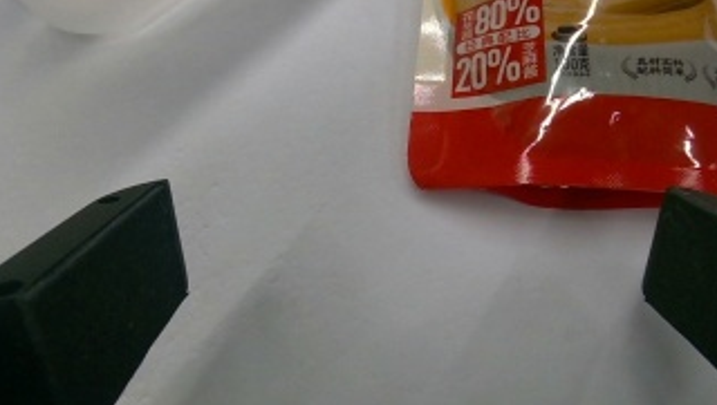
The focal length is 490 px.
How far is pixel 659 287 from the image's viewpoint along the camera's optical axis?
0.08 metres

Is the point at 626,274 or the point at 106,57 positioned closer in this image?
the point at 626,274

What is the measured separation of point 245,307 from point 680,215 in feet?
0.29

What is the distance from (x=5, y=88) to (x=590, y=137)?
0.17 metres

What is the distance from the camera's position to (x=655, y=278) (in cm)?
8.3

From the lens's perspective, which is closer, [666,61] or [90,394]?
[90,394]

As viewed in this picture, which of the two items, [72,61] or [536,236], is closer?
[536,236]

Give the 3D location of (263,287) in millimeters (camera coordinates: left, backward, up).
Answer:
(22, -115, -20)

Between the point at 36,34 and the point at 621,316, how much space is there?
0.630 ft

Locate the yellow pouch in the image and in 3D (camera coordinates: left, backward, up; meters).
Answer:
(581,68), at (-0.052, -0.111, 0.031)

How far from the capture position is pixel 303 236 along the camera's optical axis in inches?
4.72

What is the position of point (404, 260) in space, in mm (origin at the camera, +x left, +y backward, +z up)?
(-11, -114, -14)

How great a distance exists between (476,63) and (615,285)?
0.204ft

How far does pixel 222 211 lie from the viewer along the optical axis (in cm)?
12.6

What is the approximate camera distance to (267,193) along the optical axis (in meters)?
0.13

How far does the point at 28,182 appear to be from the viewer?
0.451 ft

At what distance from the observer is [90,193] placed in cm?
13.3

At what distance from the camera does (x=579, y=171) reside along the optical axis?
10.6 centimetres
